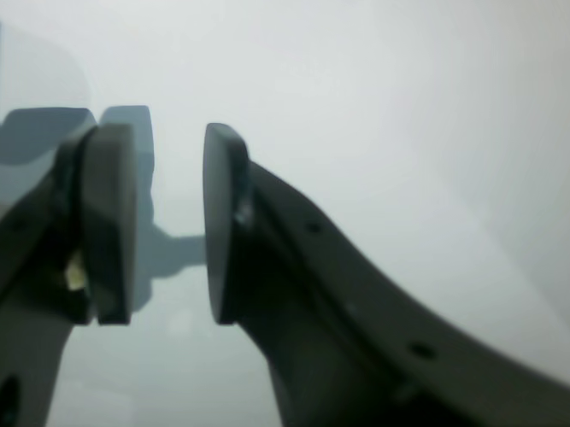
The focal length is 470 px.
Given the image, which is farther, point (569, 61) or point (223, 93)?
point (569, 61)

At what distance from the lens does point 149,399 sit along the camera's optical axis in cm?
20.4

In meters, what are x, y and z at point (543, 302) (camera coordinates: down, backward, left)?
(0.047, -0.288, -0.137)

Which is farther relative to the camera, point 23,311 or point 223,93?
point 223,93

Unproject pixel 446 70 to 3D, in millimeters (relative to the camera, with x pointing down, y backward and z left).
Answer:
(-53, -185, -58)

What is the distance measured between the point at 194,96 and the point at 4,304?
0.327ft

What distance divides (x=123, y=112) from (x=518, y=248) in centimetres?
20.6

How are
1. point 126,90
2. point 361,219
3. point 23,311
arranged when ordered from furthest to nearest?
1. point 361,219
2. point 126,90
3. point 23,311

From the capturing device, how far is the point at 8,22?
0.112 metres

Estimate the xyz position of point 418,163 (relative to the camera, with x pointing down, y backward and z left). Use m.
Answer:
(-0.021, -0.201, -0.052)

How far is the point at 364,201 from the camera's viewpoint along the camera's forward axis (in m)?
0.198

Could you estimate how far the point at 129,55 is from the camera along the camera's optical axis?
0.429 feet

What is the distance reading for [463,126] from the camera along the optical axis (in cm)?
20.2

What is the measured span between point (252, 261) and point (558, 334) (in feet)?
0.925

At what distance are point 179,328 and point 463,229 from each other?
0.135 meters

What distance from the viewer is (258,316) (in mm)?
88

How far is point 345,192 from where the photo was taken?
192mm

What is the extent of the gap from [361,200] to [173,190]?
0.258 feet

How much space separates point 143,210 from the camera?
0.516ft

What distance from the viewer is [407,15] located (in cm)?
16.6

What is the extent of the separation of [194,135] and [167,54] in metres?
0.028

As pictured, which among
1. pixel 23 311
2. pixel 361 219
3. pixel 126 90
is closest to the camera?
pixel 23 311

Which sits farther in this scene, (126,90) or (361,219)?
(361,219)
